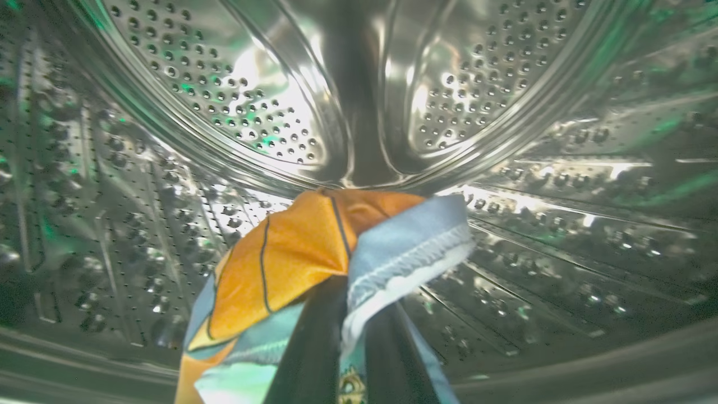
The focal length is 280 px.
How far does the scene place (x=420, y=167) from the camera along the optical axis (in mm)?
274

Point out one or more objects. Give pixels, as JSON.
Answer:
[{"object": "shiny perforated steel drum", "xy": [224, 85]}, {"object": "clothes", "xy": [292, 263]}]
